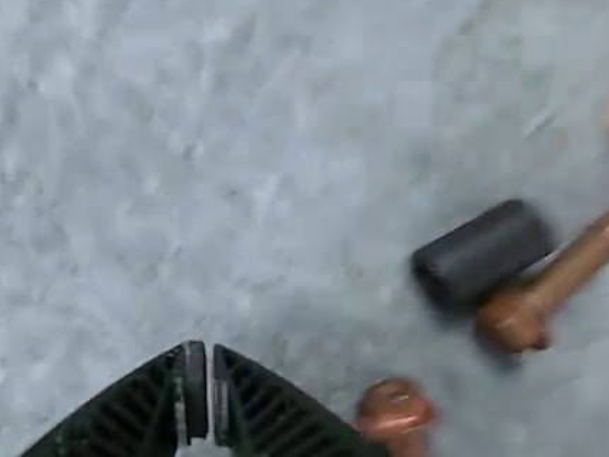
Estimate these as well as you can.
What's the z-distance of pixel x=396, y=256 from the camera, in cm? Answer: about 16.7 centimetres
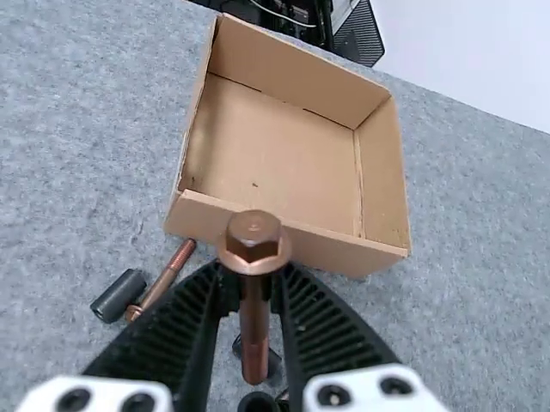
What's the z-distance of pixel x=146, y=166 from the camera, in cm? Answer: about 33.1 centimetres
